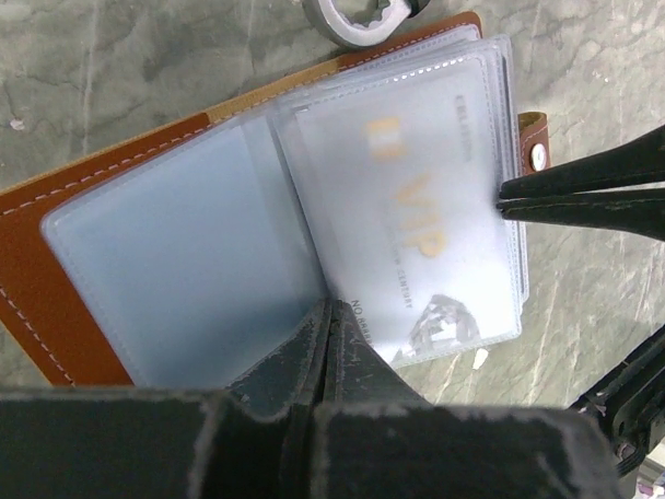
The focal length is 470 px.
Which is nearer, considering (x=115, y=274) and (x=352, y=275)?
(x=115, y=274)

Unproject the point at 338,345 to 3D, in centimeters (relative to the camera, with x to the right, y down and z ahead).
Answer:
(0.1, 2.1, 10.4)

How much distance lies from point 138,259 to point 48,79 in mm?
43

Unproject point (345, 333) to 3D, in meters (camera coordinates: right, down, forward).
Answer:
(0.003, 0.020, 0.112)

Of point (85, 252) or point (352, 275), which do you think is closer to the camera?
point (85, 252)

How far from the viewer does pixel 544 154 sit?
0.18m

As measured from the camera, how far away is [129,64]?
0.363ft

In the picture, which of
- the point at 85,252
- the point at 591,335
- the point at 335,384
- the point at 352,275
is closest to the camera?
the point at 335,384

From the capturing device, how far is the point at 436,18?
154mm

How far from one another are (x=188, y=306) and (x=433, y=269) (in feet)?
0.23

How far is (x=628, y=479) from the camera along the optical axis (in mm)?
319

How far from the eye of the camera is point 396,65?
0.12m

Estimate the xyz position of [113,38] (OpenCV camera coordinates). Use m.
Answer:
(-0.049, -0.047, 0.108)

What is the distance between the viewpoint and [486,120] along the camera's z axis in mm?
125

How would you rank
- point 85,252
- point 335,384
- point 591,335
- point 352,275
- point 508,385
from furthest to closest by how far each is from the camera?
point 591,335
point 508,385
point 352,275
point 85,252
point 335,384

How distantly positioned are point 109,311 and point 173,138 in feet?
0.14

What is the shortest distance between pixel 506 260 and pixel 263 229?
0.07m

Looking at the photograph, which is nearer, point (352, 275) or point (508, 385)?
point (352, 275)

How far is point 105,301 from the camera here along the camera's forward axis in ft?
0.35

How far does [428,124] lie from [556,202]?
0.126 feet

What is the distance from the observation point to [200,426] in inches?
1.32

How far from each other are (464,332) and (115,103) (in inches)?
4.59

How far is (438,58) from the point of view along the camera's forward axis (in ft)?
0.39
